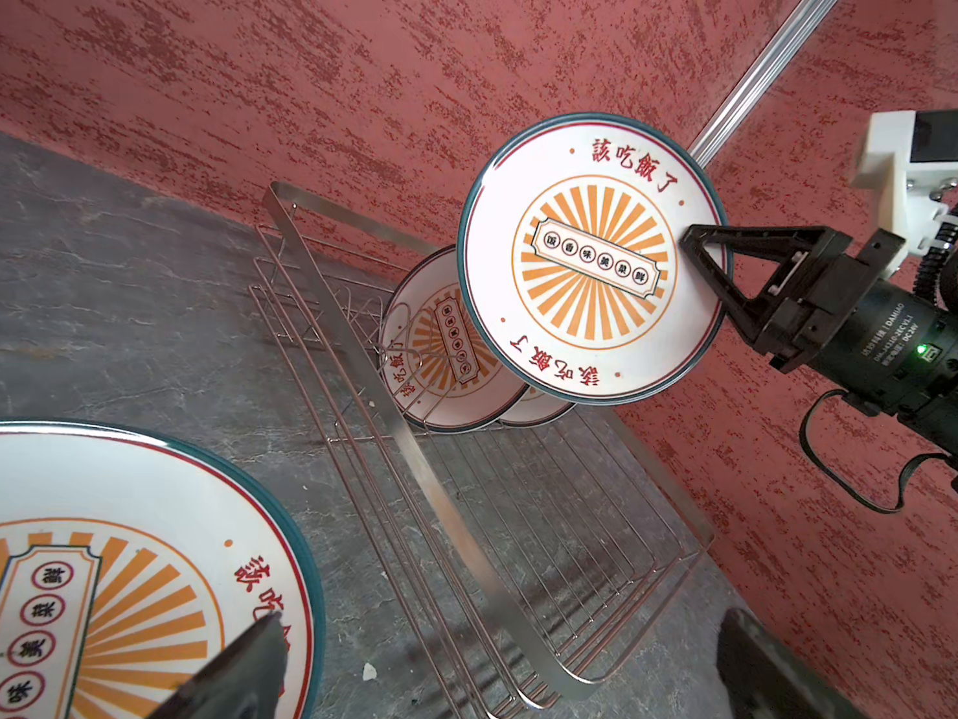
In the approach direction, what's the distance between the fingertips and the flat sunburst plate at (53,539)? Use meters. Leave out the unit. 0.08
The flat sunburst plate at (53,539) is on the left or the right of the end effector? left
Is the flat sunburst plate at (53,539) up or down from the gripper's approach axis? down
